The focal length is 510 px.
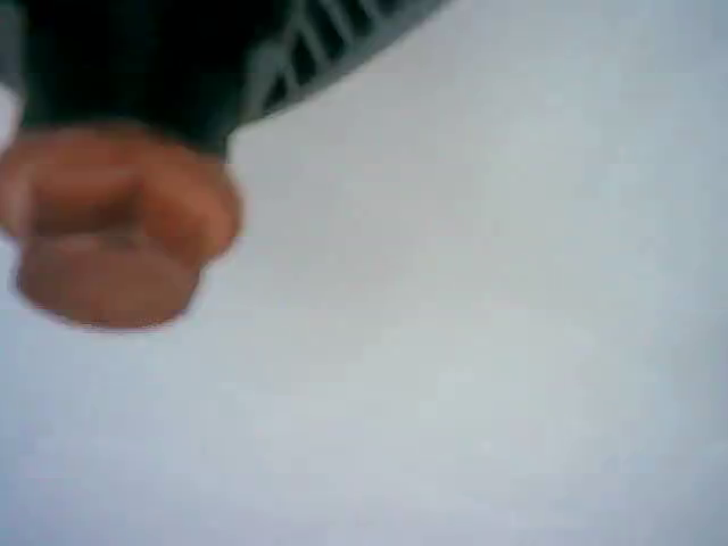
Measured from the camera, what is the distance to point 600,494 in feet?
0.597

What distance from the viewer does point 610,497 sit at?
181mm

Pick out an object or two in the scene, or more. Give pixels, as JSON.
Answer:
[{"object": "copper bolt", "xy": [115, 228]}, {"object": "black sleeve", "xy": [104, 63]}]

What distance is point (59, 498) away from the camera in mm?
186

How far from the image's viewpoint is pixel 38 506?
0.604ft
